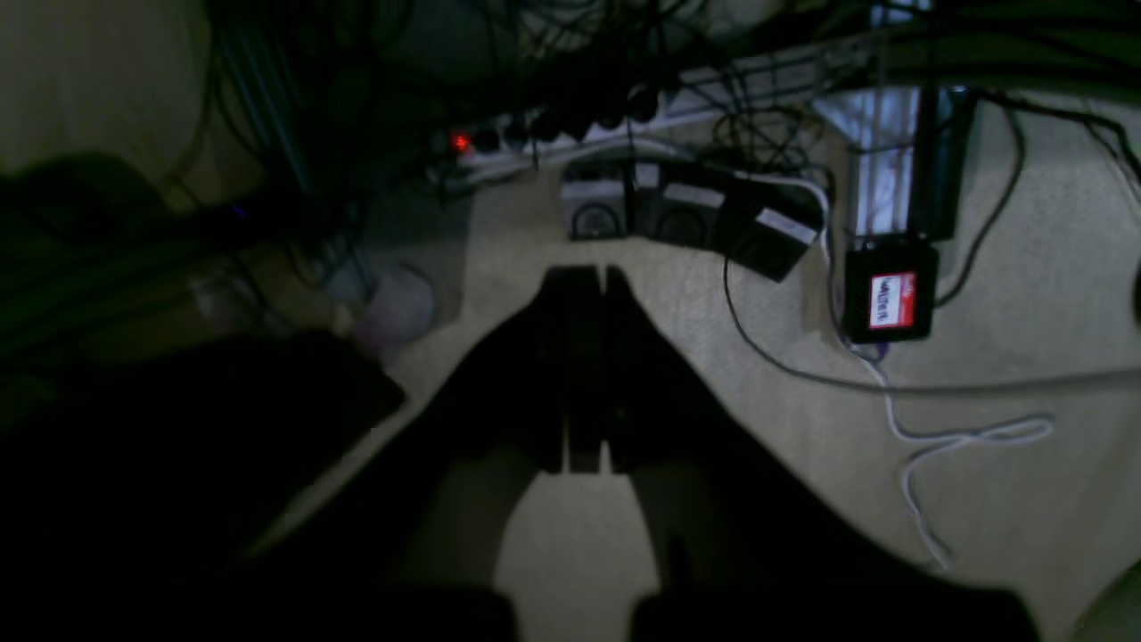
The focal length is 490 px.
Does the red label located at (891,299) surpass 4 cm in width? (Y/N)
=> Y.
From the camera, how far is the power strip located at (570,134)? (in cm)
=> It's 61.4 cm away.
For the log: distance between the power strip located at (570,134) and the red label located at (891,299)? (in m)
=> It's about 0.462 m.
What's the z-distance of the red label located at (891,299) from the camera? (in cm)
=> It's about 61.9 cm away.
